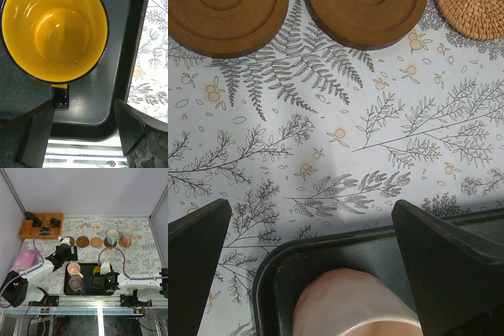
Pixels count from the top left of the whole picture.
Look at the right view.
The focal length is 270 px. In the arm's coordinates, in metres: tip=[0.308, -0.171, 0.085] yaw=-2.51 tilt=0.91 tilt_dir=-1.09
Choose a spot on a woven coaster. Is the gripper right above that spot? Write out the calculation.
Woven coaster: at (483, 14)
Spot straight below the gripper: (295, 196)
Error right in the picture ≈ 0.173 m
Error up in the picture ≈ 0.166 m
Picture right, in the arm's axes = (cos(yaw), sin(yaw)) = (cos(-2.51), sin(-2.51)) = (-0.807, -0.590)
Picture up, in the arm's axes = (-sin(yaw), cos(yaw)) = (0.590, -0.807)
Move = error right * picture right + error up * picture up = 0.173 * (-0.807, -0.590) + 0.166 * (0.590, -0.807) = (-0.042, -0.236) m
New position = tip + move = (0.308, -0.171) + (-0.042, -0.236) = (0.266, -0.407) m
Distance to move = sqrt((-0.042)^2 + (-0.236)^2) = 0.240 m
Lined up (within 0.02 m)? 0.240 >= 0.02, so no
